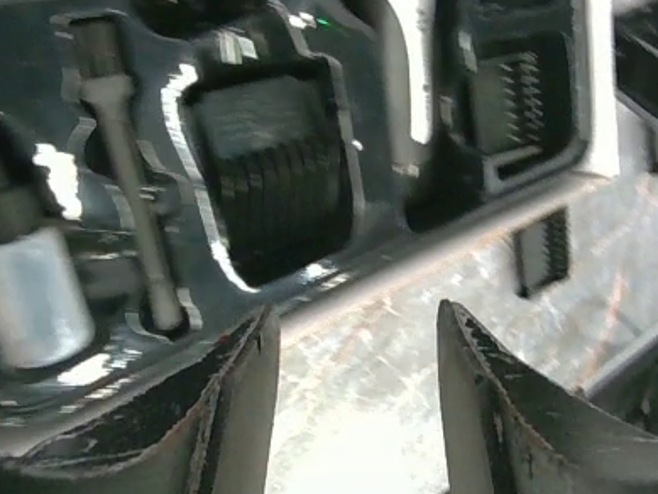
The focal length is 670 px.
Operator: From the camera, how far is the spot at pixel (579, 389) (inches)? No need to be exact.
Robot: 16 inches
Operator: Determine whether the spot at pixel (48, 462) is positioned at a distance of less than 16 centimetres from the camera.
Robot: yes
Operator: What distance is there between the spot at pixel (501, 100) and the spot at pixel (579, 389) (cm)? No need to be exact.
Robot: 24 centimetres
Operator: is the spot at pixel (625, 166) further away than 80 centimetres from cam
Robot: no
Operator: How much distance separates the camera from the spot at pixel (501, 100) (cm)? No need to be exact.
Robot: 26 centimetres
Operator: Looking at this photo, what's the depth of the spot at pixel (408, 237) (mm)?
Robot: 233 millimetres
